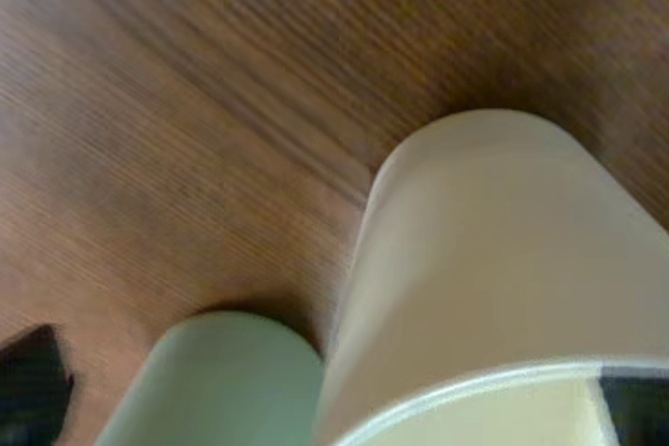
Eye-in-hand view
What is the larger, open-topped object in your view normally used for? Holding drinks
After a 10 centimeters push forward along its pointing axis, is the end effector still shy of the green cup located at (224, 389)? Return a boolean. False
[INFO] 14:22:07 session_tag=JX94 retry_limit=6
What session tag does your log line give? The session tag is JX94.
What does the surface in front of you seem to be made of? It seems to be made of wood, or something with a wood-grain finish.
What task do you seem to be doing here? You seem to be picking up or moving a cup, perhaps to stack it with the other one.
